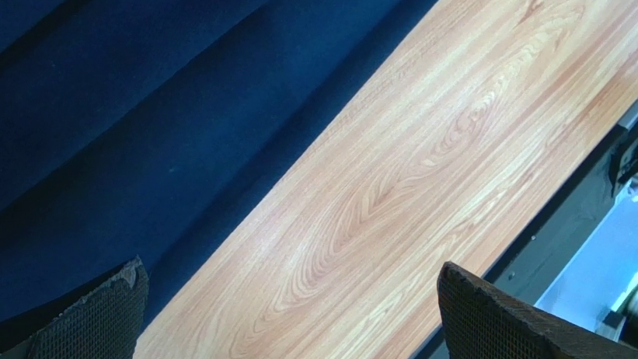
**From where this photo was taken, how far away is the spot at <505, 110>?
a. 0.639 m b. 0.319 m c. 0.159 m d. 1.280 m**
b. 0.319 m

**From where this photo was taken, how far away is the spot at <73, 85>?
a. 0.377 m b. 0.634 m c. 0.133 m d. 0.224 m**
c. 0.133 m

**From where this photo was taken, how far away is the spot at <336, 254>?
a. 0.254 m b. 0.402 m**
a. 0.254 m

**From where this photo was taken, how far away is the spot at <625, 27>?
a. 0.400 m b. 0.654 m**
a. 0.400 m

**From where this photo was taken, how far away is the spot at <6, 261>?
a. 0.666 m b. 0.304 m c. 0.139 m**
c. 0.139 m

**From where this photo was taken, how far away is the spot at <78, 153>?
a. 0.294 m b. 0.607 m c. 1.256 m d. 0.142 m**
d. 0.142 m

